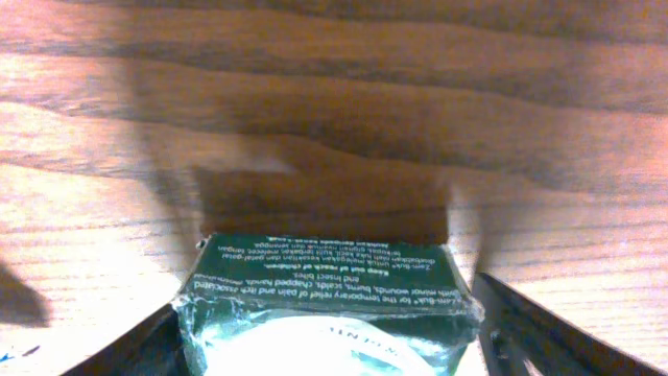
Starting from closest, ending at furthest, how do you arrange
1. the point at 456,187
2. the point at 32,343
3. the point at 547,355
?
the point at 547,355 → the point at 456,187 → the point at 32,343

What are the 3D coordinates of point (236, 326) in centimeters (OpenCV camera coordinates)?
(-1.8, 2.7, 6.6)

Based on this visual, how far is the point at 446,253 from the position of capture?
0.082 m

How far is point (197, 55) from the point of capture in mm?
69

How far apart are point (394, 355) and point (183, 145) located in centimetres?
6.4

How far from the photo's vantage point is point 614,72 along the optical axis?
0.234ft

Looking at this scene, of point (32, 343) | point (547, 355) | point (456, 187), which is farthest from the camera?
point (32, 343)

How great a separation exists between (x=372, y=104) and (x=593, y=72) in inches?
1.86

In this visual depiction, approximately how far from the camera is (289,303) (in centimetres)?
6.5

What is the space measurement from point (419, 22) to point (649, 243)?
8.8cm

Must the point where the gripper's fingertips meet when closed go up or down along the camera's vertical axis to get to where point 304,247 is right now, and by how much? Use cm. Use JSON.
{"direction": "up", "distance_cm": 2.0}

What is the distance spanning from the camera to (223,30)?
67 mm

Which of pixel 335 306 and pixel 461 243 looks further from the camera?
pixel 461 243

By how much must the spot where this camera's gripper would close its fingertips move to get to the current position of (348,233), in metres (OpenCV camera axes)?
(0.005, -0.023, -0.006)

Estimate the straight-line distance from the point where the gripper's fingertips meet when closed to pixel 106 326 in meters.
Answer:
0.070

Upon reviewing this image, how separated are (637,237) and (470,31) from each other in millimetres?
74

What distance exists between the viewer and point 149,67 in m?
0.070

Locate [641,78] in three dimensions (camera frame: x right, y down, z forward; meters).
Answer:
(0.066, -0.023, 0.072)

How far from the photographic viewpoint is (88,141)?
3.04 inches

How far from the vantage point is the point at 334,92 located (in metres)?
0.073

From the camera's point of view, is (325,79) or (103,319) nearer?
(325,79)

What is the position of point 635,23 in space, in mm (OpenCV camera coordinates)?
(61, -32, 67)

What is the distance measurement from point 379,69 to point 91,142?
0.221ft

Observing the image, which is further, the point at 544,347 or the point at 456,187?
the point at 456,187

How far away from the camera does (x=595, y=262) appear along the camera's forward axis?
0.308ft

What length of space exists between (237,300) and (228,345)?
0.011 m

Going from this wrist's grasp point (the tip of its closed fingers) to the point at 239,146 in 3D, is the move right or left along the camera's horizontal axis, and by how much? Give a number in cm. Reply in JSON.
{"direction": "left", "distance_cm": 2.1}
